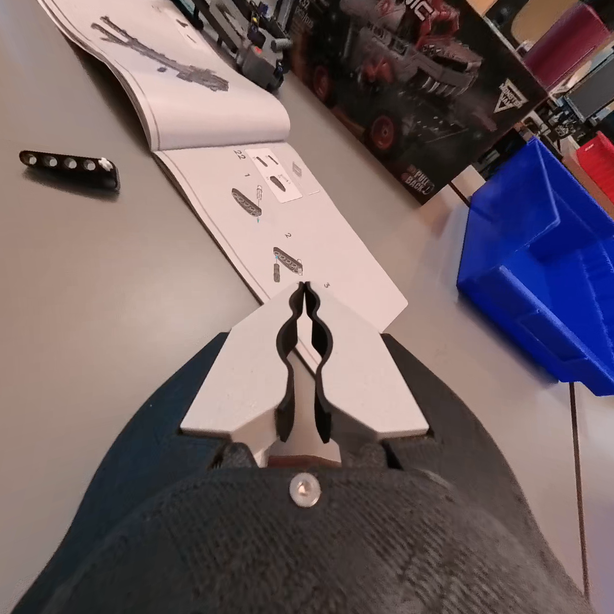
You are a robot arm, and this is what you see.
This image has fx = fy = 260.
Less than 8.5 inches between the lens and the white pin at pixel <105, 164>?
(1) Yes (2) No
(1) Yes

Which one is closer up, the model at pixel <249, 38> or the point at <27, 18>?
(1) the model at pixel <249, 38> (2) the point at <27, 18>
(2) the point at <27, 18>

How far is the blue plastic bin at pixel <540, 265> from where the picture was taken?
(1) 9.1 inches (2) 18.5 inches (3) 4.5 inches
(2) 18.5 inches

Okay, the point at <146, 439> versus the point at <149, 6>: which one's closer to the camera?
(1) the point at <146, 439> (2) the point at <149, 6>
(1) the point at <146, 439>

